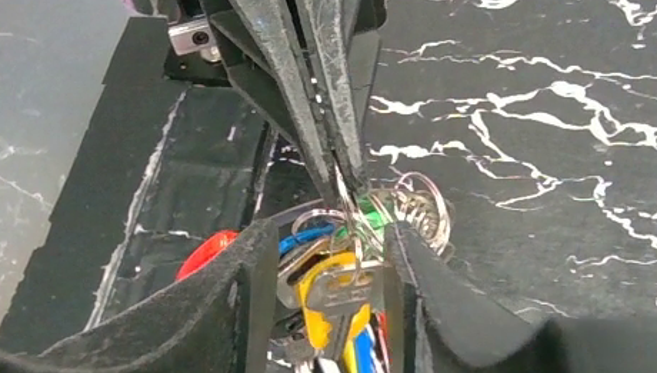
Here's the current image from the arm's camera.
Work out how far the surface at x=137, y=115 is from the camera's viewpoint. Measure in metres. 0.423 m.
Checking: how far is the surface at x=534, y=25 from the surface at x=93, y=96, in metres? 0.312 m.
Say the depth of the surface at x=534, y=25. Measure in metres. 0.423 m.
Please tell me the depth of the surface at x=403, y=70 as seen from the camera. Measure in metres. 0.417 m.
